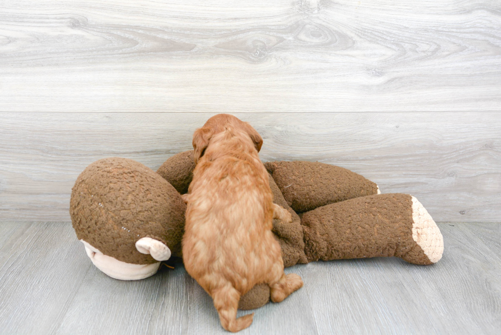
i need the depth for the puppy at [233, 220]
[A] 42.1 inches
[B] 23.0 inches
B
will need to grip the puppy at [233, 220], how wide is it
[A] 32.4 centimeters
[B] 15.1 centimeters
B
